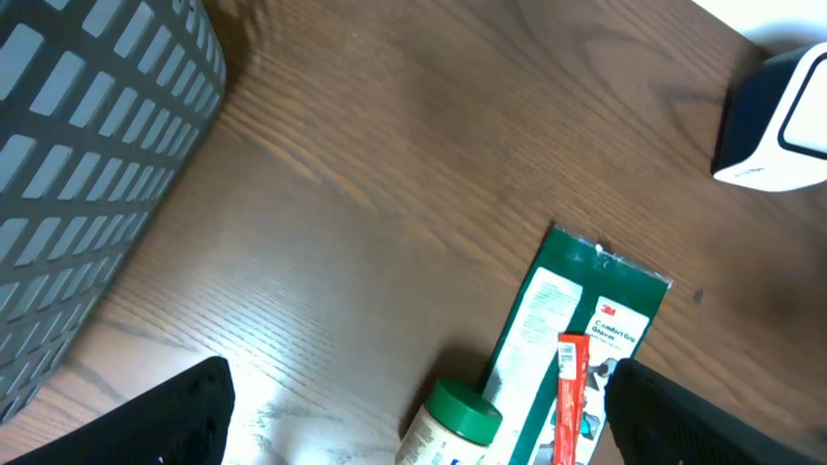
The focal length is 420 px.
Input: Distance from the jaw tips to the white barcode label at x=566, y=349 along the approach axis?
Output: about 9.5 in
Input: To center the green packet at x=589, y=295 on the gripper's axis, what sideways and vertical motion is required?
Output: right by 6.7 in, down by 6.4 in
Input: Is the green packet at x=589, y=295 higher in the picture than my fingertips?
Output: yes
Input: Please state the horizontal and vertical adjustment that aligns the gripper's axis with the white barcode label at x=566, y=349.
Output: right by 5.7 in, down by 8.1 in
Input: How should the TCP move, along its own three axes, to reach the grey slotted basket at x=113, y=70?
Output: left by 5.4 in, up by 2.2 in, forward by 5.1 in
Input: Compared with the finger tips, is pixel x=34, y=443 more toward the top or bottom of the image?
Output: bottom
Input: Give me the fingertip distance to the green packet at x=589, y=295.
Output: about 14.1 in
